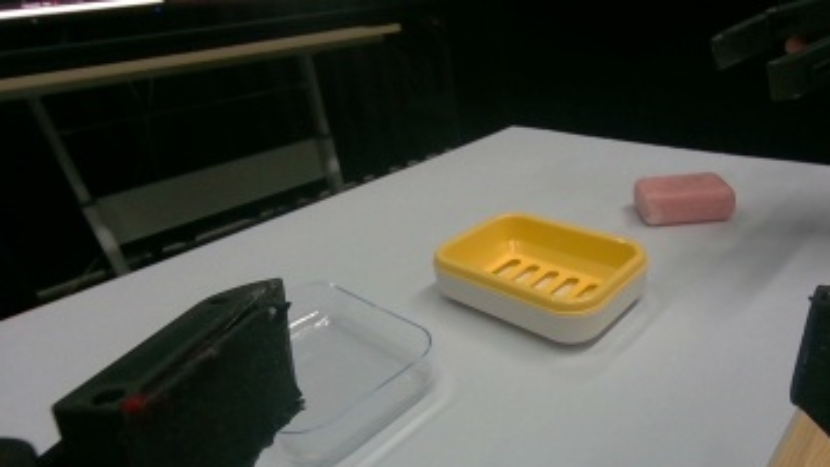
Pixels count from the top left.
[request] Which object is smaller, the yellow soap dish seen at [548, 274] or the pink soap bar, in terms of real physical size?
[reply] the pink soap bar
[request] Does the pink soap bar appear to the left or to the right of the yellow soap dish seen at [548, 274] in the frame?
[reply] right
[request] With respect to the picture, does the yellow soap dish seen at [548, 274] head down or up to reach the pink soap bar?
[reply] up
